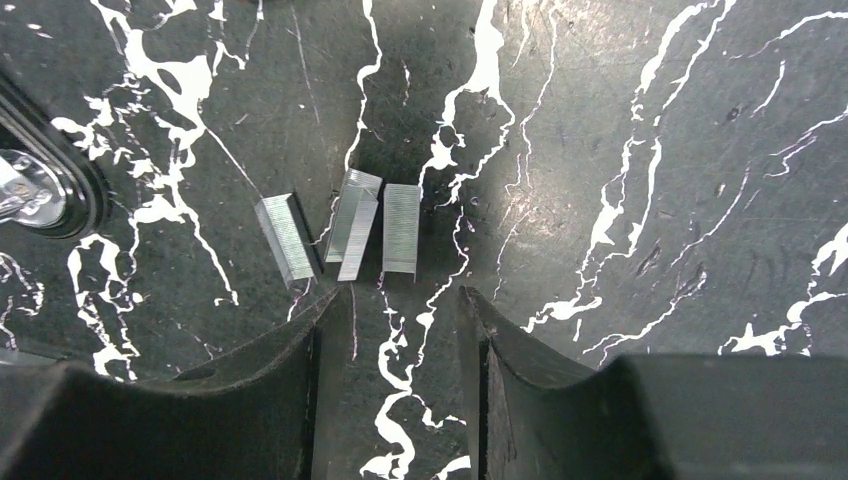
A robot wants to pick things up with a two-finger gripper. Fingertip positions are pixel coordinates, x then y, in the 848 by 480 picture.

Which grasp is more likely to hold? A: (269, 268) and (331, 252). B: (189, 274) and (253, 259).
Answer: A

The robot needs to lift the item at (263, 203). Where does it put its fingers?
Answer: [[248, 247], [334, 231]]

